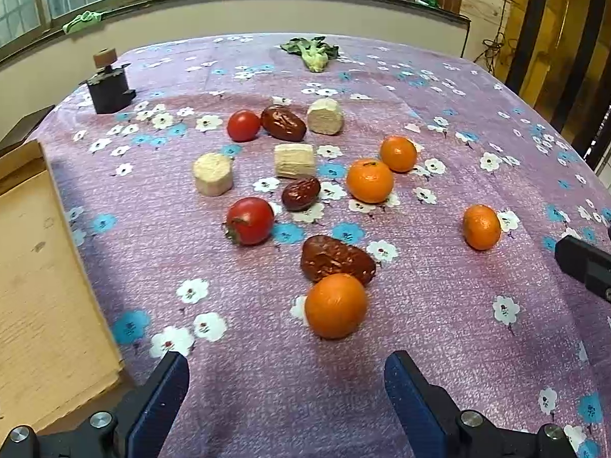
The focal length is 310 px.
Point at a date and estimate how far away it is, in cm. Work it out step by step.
Location: (336, 259)
Edge pixels: (300, 258), (374, 260)
Span in pixels = sqrt((374 - 300)**2 + (260 - 258)**2) = 74 px
Real span ~ 4.2 cm
Depth = focal length * real span / span in pixels = 310 * 4.2 / 74 = 17.6 cm
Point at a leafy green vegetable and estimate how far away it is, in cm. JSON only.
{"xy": [311, 52], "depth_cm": 42.2}
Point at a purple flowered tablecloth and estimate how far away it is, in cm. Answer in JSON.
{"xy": [250, 396], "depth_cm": 14.7}
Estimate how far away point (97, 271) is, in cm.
19.0
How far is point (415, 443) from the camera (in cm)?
7.8
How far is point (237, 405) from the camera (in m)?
0.144
